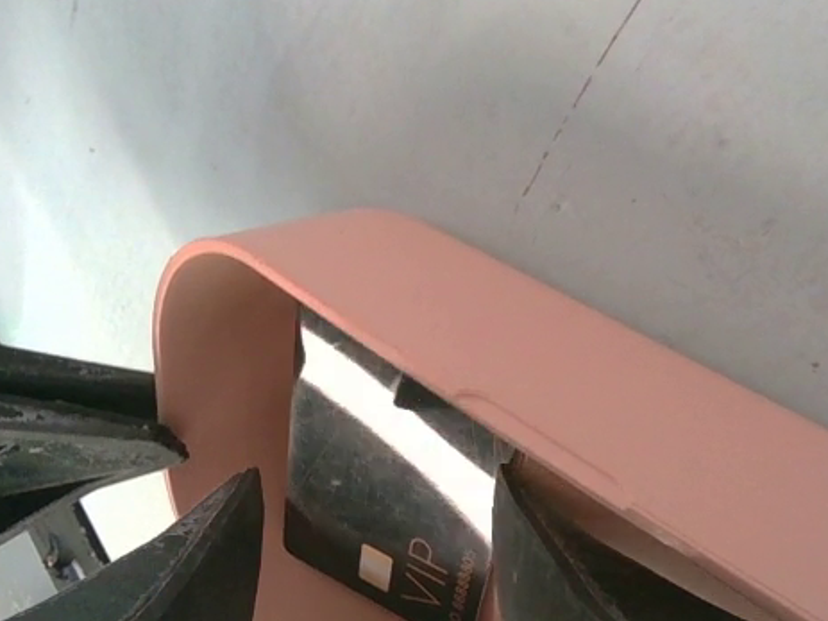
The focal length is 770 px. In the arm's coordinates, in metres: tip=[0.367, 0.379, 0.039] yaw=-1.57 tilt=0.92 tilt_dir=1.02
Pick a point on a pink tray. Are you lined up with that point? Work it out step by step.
Pink tray: pixel (692, 489)
Going straight down, the gripper lands at: (419, 465)
Gap right in the image ≈ 0.063 m
Gap up in the image ≈ 0.035 m (measured parallel to the ground, though from here the point appears below the landing spot)
Image right, in the arm's axes = (cos(yaw), sin(yaw)) = (cos(-1.57), sin(-1.57)) = (0.001, -1.000)
Image up, in the arm's axes = (-sin(yaw), cos(yaw)) = (1.000, 0.001)
Move = gap right · image right + gap up · image up = 0.063 · (0.001, -1.000) + 0.035 · (1.000, 0.001) = (0.035, -0.063) m
New position = tip + move = (0.367, 0.379) + (0.035, -0.063) = (0.402, 0.316) m
Distance to move = √(0.035² + (-0.063)²) = 0.072 m
Lined up (within 0.02 m)? 0.072 ≥ 0.02, so no
